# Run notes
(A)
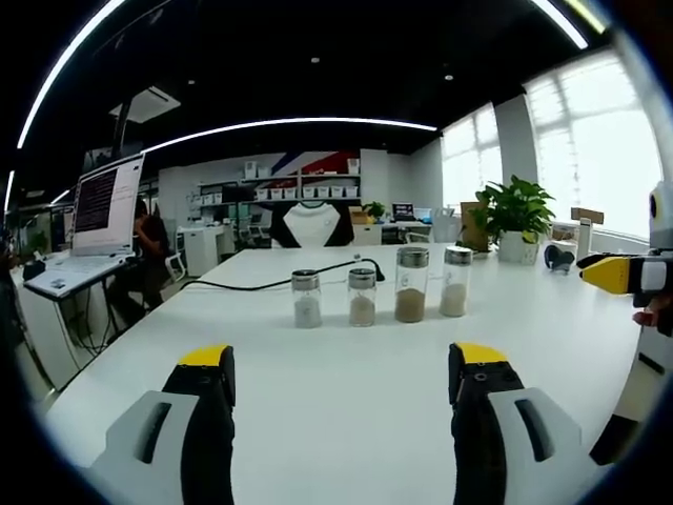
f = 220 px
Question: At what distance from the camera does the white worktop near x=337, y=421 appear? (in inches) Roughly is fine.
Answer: It's 6 in away.

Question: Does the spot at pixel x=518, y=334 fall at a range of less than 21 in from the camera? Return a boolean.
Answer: True

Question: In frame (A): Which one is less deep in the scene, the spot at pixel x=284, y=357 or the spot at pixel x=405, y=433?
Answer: Pretty sure it's the spot at pixel x=405, y=433.

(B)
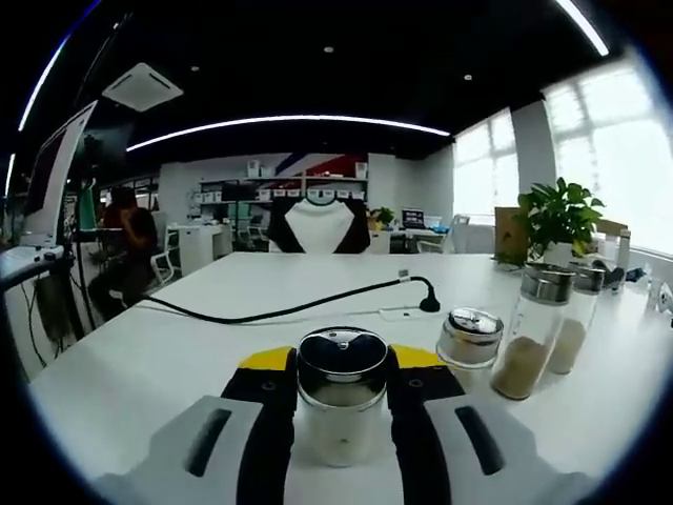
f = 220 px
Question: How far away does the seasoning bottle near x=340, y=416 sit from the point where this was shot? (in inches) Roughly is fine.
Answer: It's about 3 in away.

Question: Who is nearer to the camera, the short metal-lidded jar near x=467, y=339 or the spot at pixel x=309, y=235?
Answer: The short metal-lidded jar near x=467, y=339 is nearer.

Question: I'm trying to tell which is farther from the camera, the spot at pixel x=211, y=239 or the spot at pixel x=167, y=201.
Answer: The spot at pixel x=167, y=201 sits farther back.

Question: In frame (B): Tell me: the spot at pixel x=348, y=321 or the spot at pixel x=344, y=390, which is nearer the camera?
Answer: That would be the spot at pixel x=344, y=390.

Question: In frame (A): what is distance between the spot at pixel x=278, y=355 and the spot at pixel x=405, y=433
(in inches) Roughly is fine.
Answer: Around 7 in.

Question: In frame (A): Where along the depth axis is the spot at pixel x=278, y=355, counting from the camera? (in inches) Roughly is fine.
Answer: Estimated at 10 in.

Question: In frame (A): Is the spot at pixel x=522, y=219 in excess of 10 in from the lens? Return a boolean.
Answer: True

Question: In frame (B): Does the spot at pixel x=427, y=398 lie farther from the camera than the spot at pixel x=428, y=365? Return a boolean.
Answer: False

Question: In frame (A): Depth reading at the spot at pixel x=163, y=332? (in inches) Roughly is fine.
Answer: Somewhere near 10 in.

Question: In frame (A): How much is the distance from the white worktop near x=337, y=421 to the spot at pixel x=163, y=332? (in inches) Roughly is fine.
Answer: Estimated: 12 in.

